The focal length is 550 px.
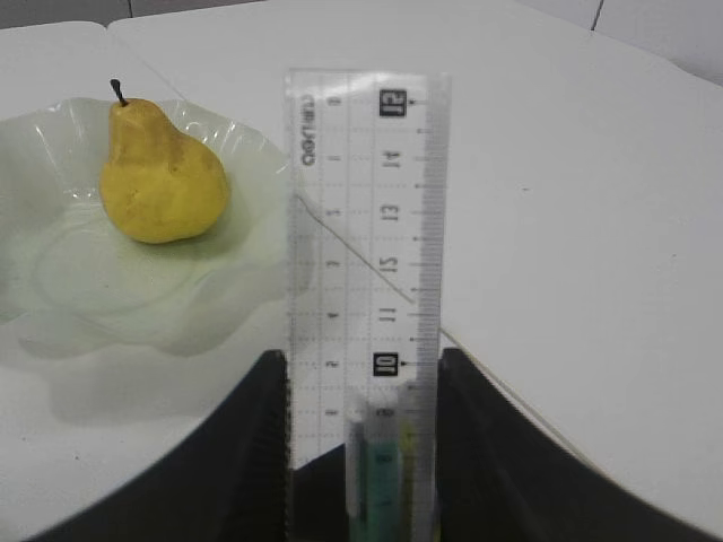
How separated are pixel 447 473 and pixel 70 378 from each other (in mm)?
232

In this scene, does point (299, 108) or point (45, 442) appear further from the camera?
point (45, 442)

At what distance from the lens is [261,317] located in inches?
12.42

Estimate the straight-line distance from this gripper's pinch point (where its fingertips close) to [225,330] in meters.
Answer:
0.199

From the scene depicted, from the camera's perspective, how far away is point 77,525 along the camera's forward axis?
0.062 meters

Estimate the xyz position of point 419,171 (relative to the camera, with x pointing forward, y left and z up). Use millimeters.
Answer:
(105, -11, 15)

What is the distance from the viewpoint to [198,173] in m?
0.329

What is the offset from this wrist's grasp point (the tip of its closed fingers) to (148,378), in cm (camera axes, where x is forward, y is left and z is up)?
(15.6, 10.6, -3.9)

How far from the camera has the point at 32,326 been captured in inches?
11.59

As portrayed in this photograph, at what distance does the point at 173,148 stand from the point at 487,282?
208 millimetres

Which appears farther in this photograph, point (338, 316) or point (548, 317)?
point (548, 317)

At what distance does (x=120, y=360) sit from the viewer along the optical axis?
284 millimetres

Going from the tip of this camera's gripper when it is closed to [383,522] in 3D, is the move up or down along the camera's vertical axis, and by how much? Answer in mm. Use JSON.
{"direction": "down", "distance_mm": 32}

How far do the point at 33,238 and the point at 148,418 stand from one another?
0.159 meters

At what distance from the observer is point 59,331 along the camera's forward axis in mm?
294

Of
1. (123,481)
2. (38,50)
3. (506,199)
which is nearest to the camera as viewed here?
(123,481)

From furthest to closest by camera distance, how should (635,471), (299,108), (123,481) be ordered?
(635,471) > (123,481) > (299,108)

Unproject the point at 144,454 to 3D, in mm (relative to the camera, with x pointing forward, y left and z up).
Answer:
(246, 97, -90)

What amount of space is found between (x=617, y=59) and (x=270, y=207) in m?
0.580

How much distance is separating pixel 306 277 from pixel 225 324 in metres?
0.213

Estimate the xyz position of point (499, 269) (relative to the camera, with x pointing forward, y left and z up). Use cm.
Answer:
(36.6, -9.0, -1.3)

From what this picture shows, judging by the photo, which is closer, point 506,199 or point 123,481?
point 123,481

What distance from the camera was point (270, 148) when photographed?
0.356 metres

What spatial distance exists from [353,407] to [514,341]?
22.5cm

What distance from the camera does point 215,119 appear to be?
0.382 m

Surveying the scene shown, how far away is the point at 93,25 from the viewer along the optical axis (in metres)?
0.648

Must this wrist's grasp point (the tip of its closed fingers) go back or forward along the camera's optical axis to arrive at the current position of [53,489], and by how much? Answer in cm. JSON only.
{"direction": "forward", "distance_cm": 11.0}
